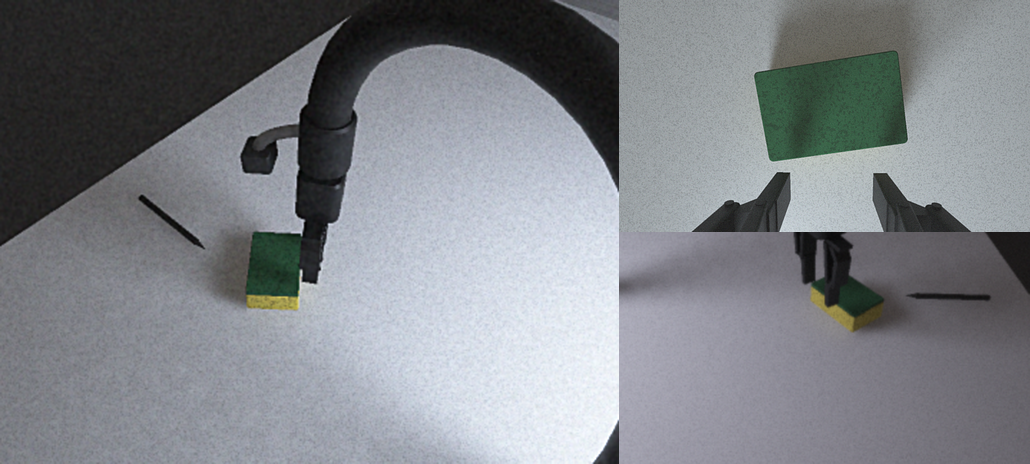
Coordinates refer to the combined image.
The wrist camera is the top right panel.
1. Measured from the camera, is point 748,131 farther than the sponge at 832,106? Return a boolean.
True
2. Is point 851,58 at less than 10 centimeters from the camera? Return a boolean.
False
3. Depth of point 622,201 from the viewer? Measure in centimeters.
About 22.3 centimeters
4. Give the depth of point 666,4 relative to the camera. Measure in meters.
About 0.201 meters
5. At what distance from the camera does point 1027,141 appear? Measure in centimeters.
About 20.5 centimeters
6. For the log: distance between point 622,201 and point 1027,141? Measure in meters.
About 0.379 meters
